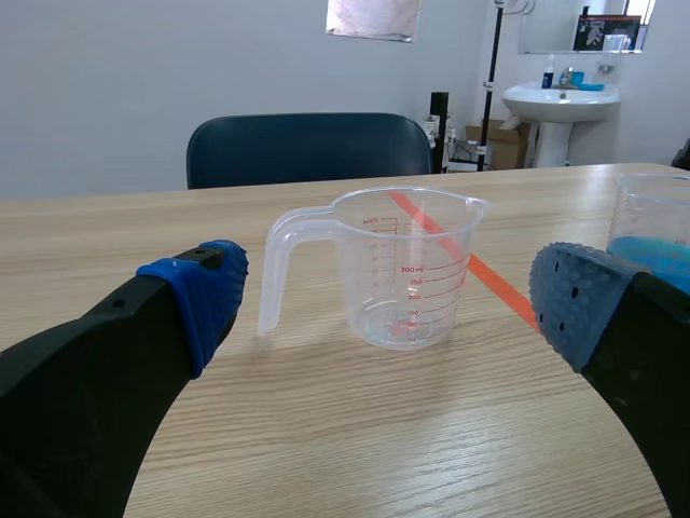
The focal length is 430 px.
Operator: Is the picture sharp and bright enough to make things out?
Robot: Yes, the scene is well lit and mostly clear.
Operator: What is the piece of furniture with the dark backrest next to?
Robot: The wooden table
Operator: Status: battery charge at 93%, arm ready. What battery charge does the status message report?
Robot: 93%
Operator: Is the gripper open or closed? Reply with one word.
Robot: Open
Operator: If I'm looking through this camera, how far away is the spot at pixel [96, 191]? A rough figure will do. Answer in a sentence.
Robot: From where the picture was taken, the spot at pixel [96, 191] is about 58 in away.
